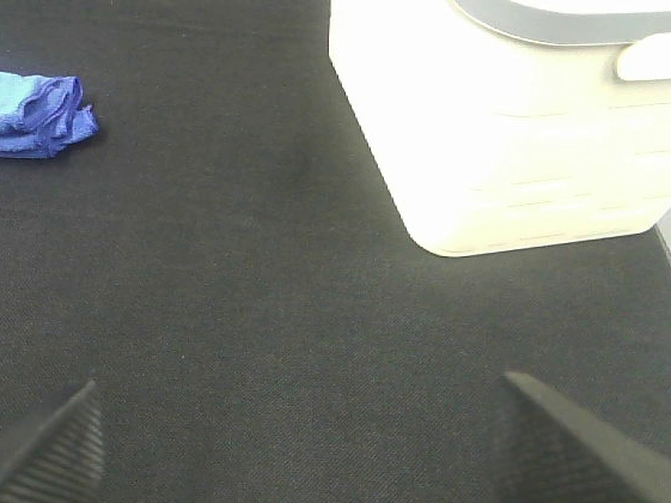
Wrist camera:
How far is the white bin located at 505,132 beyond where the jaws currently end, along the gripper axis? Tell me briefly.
Estimated 23.6 centimeters.
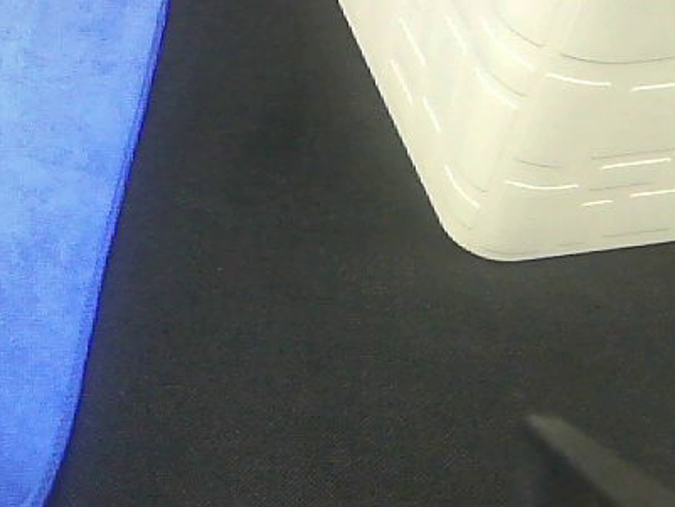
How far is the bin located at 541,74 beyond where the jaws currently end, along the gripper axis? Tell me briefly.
Estimated 23.6 centimeters.
